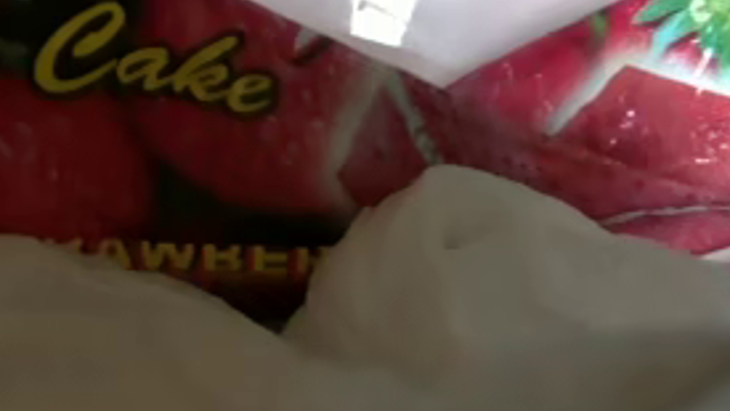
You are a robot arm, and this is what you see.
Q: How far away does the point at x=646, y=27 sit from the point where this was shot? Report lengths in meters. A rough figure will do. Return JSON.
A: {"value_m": 0.10}
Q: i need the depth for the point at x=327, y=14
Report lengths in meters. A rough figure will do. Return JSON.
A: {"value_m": 0.10}
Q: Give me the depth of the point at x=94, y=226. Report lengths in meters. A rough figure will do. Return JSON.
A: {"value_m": 0.08}
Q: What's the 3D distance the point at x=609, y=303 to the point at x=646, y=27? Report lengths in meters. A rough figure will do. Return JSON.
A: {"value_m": 0.04}
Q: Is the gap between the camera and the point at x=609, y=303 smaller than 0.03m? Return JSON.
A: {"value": false}
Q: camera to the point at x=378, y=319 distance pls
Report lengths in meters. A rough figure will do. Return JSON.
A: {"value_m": 0.08}
